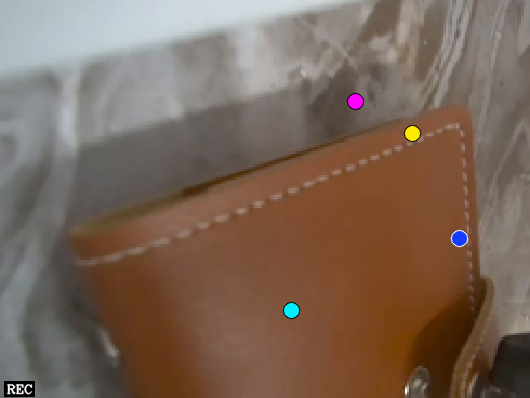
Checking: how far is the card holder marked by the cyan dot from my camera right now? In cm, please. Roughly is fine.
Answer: About 8 cm
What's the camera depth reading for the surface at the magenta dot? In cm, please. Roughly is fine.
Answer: About 11 cm
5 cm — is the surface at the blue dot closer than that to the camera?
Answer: No
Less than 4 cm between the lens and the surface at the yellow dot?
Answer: No
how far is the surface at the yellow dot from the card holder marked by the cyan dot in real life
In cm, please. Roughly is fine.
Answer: About 4 cm
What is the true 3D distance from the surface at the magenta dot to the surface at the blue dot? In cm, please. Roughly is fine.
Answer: About 4 cm
